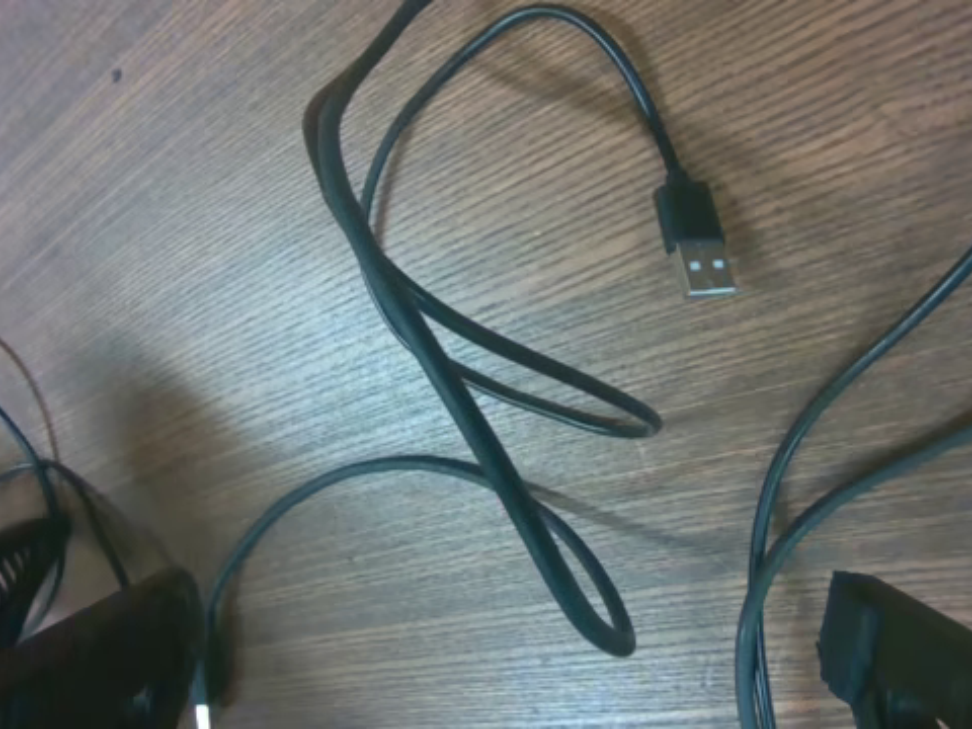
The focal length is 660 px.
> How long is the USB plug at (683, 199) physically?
Approx. 1.2 inches
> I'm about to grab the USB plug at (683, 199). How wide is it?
Approx. 0.5 inches
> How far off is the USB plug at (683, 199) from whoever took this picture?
Approx. 6.2 inches
